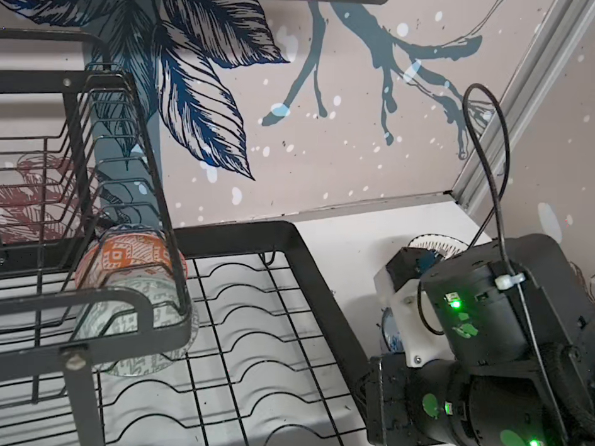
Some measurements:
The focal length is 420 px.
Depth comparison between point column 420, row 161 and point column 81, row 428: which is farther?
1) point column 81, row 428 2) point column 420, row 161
2)
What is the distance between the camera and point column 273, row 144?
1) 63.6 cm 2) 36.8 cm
1)
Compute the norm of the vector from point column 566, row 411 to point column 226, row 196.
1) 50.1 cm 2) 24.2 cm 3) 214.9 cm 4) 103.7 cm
1)
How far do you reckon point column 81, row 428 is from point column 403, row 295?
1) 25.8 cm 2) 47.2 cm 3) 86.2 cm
1)
